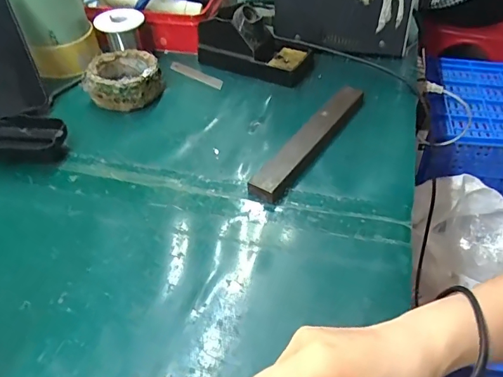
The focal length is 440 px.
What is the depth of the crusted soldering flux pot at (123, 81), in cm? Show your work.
Endpoints: (83, 81), (163, 81)
Actual size ~ 10.2 cm
Size in the image = 163 - 83 = 80 px
Depth = focal length * actual size / size in the image = 440 * 10.2 / 80 = 56.1 cm
